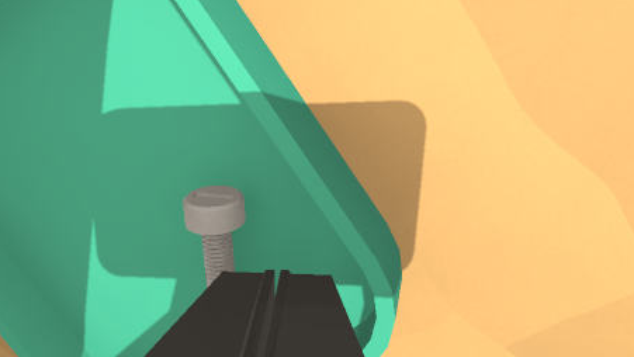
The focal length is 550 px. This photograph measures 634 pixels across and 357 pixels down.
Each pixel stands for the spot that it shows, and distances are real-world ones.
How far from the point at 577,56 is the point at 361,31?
0.035 m

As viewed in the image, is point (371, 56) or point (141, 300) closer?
point (371, 56)

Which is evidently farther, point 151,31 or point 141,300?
point 141,300

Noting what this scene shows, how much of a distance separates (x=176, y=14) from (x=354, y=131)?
0.127 feet

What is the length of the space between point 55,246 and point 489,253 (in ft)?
0.310

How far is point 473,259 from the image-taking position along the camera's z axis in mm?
107

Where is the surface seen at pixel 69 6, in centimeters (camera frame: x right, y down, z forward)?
(-4.7, -3.3, 10.3)

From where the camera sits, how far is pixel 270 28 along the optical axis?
0.325 ft

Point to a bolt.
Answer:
[215, 221]

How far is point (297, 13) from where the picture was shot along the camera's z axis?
97mm

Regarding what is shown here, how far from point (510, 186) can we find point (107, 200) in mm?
82

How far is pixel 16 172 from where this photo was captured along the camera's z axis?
12.1 cm

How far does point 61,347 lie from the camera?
13.1cm

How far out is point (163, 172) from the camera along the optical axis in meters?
0.112

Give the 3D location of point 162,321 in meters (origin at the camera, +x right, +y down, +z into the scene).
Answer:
(-0.035, 0.032, 0.127)

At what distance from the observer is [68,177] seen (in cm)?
11.8

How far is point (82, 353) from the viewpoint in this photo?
0.135 metres

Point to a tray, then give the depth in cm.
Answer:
[103, 142], 11.3 cm
